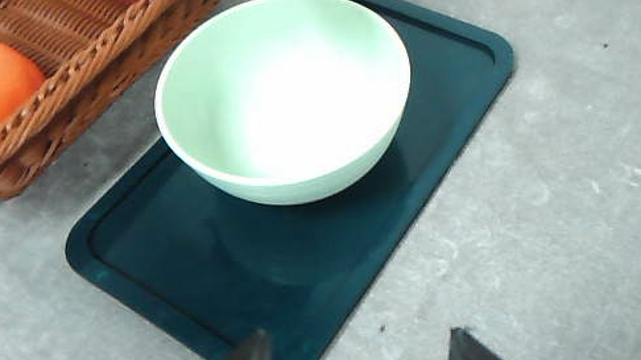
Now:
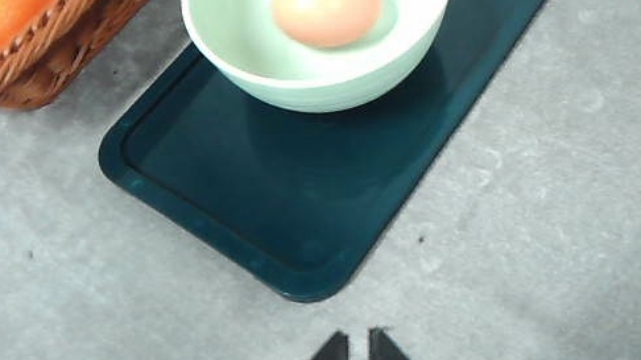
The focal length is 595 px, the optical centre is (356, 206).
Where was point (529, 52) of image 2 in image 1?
[480, 148]
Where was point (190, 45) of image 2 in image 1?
[161, 139]
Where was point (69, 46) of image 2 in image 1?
[41, 142]
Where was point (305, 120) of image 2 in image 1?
[271, 212]
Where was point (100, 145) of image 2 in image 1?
[68, 237]
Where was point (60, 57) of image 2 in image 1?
[31, 152]
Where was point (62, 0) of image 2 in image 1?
[37, 101]
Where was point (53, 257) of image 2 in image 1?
[14, 351]
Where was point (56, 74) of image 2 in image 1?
[26, 167]
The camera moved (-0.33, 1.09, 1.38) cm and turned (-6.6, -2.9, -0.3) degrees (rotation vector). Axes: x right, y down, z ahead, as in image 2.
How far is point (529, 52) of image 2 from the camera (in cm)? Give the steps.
In image 1: (480, 148)
Lens distortion: small
With the camera's turn undone = (480, 148) rotated by (6.6, 2.9, 0.3) degrees = (515, 77)
Disparity in y = 77 - 52 = 25 px
Pixels from centre = 77 - 206 = -129 px
Depth = (focal length * move down - pixels from centre * move ahead) / disparity = (595 * 1.09 - (-129) * 1.38) / 25 = (648.55 - (-178.02)) / 25 = 826.57 / 25 = 33.1 cm
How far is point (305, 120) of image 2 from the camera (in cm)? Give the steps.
In image 1: (271, 212)
Lens distortion: small
With the camera's turn undone = (271, 212) rotated by (6.6, 2.9, 0.3) degrees = (301, 143)
Disparity in y = 143 - 120 = 23 px
Pixels from centre = 143 - 206 = -63 px
Depth = (focal length * move down - pixels from centre * move ahead) / disparity = (595 * 1.09 - (-63) * 1.38) / 23 = (648.55 - (-86.94)) / 23 = 735.49 / 23 = 32.0 cm
